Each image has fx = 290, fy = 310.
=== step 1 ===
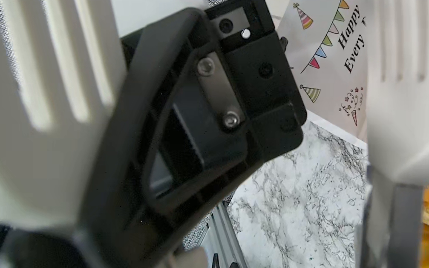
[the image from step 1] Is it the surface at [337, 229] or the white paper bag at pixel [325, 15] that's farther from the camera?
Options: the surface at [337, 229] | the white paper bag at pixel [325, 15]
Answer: the surface at [337, 229]
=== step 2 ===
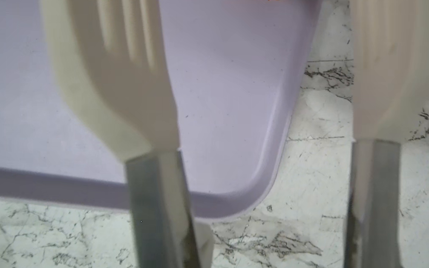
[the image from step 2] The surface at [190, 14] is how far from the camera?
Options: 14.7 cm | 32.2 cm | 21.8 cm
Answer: 14.7 cm
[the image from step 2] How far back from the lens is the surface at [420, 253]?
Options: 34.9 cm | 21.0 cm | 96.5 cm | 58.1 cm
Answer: 21.0 cm
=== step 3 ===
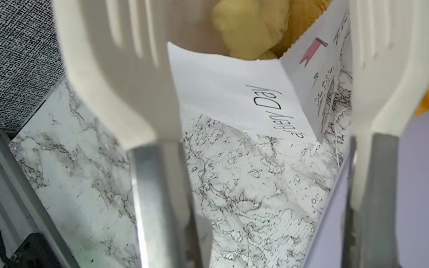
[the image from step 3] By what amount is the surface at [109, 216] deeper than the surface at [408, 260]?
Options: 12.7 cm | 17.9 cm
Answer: 17.9 cm
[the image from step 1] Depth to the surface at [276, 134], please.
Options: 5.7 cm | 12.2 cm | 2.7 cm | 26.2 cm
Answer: 12.2 cm
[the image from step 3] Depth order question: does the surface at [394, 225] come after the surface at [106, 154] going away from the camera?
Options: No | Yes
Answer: No
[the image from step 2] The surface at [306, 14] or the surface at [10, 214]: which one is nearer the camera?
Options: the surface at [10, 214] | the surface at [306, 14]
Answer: the surface at [306, 14]
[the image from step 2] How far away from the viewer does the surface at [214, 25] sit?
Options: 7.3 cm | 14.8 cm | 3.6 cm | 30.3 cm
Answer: 14.8 cm
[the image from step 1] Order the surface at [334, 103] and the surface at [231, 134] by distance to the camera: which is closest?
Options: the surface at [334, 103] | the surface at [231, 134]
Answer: the surface at [231, 134]
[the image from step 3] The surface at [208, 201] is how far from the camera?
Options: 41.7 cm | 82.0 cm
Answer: 41.7 cm
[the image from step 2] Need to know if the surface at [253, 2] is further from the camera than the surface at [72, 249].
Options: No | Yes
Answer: No
